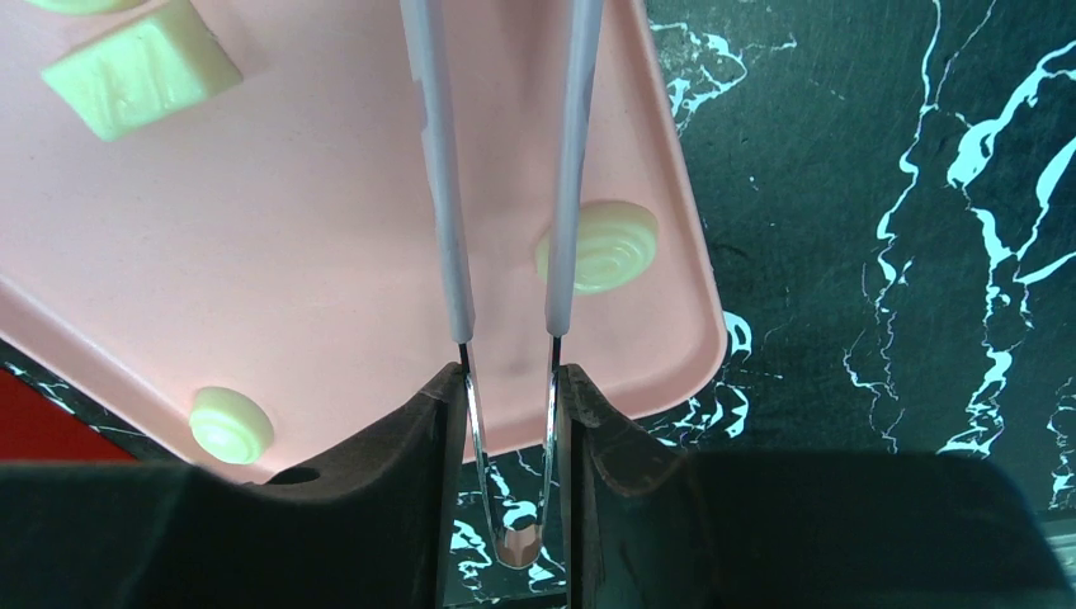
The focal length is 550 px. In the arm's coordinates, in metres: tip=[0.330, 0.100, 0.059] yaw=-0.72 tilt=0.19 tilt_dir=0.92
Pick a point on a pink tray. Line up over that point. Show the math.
Pink tray: pixel (218, 248)
Going straight down, the gripper lands at: (515, 280)
Offset right in the picture ≈ -0.093 m
Offset up in the picture ≈ 0.014 m
Picture right, in the arm's axes = (cos(yaw), sin(yaw)) = (cos(-0.72), sin(-0.72)) = (0.752, -0.659)
Picture up, in the arm's axes = (-sin(yaw), cos(yaw)) = (0.659, 0.752)
Move = offset right × picture right + offset up × picture up = -0.093 × (0.752, -0.659) + 0.014 × (0.659, 0.752) = (-0.061, 0.072) m
Target = tip + move = (0.330, 0.100) + (-0.061, 0.072) = (0.269, 0.172) m
Distance to move = √((-0.061)² + 0.072²) = 0.094 m
Lined up before the move (within 0.02 m)? 0.094 ≥ 0.02, so no
